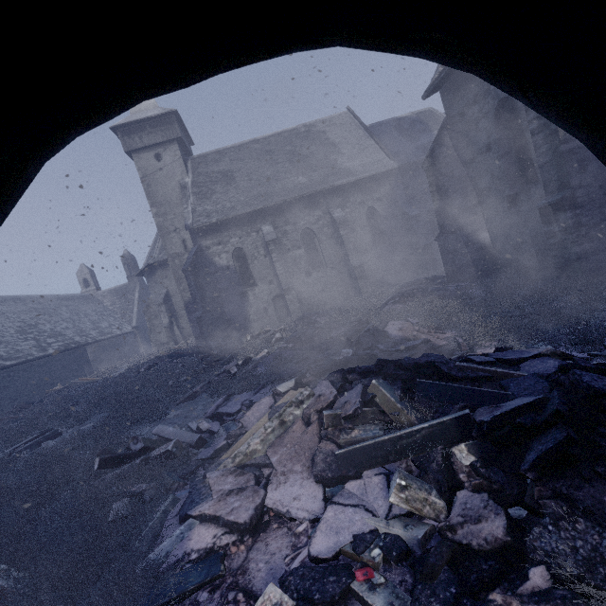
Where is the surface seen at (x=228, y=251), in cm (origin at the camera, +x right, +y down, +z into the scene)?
(-449, -312, 1831)

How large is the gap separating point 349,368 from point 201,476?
2462 millimetres

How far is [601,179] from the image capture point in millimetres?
6383

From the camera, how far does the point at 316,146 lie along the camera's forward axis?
2088cm

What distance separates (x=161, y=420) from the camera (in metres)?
7.32

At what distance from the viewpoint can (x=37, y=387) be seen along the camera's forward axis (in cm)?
1920

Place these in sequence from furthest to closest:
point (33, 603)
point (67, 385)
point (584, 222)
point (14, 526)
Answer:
point (67, 385) > point (584, 222) > point (14, 526) > point (33, 603)

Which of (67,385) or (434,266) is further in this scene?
(67,385)

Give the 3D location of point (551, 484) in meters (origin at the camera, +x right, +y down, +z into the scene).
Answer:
(1.64, 1.20, 2.00)

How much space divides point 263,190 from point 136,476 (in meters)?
17.7

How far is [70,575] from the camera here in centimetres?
249

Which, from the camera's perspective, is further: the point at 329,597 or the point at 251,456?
the point at 251,456

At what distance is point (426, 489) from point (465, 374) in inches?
60.8

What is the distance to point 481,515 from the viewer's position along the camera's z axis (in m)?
2.13

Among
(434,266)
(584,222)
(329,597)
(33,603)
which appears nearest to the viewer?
(329,597)

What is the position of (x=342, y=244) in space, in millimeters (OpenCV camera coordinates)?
(2377, -3522, 18328)

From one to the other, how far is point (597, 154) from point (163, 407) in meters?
9.51

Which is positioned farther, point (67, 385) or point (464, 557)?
point (67, 385)

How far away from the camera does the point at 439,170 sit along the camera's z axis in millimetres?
11148

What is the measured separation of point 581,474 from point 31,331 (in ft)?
99.4

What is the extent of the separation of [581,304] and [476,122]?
7.33m

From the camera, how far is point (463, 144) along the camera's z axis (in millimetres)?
10555

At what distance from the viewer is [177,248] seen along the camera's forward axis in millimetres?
20391
